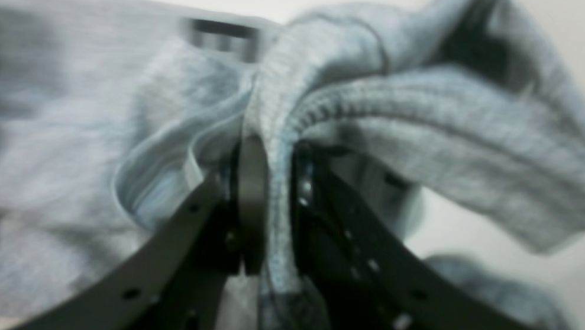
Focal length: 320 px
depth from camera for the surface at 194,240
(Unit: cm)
7.0
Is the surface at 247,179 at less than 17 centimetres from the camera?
Yes.
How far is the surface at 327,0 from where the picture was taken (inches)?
7.4
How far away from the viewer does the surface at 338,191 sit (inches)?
3.6
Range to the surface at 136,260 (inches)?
2.6
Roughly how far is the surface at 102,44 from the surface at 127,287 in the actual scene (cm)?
14.7
